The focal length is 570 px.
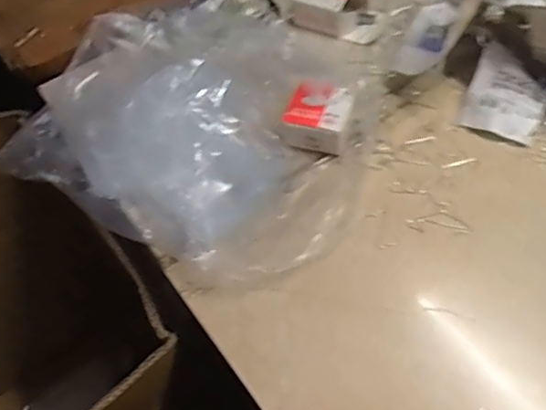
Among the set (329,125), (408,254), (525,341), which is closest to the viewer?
(525,341)

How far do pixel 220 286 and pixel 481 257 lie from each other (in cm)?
20.1

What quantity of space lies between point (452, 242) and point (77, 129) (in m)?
0.336

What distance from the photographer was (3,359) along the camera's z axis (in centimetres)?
82.0

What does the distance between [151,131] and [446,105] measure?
265 millimetres

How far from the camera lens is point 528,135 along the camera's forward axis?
0.479 m

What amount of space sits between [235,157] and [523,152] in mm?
246

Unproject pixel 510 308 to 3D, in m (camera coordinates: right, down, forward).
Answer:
(0.173, 0.075, 0.398)

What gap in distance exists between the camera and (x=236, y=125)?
444mm

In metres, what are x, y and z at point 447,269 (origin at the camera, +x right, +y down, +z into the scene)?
(0.133, 0.049, 0.419)

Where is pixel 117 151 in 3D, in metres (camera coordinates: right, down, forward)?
(-0.127, -0.043, 0.476)

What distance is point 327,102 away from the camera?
492mm

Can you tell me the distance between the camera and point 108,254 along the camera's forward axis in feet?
2.641

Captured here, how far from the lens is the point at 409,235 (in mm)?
440

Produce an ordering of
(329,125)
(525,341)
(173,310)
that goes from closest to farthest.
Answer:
(525,341) < (329,125) < (173,310)

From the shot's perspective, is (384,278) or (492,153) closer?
(384,278)

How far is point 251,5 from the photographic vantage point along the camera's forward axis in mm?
568

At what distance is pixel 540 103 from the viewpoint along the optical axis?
48.3 cm

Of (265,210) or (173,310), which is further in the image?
(173,310)

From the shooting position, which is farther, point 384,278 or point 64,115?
point 64,115

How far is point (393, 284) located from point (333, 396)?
0.094 metres

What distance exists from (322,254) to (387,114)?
0.157 metres

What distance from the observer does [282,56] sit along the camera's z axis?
0.480 m
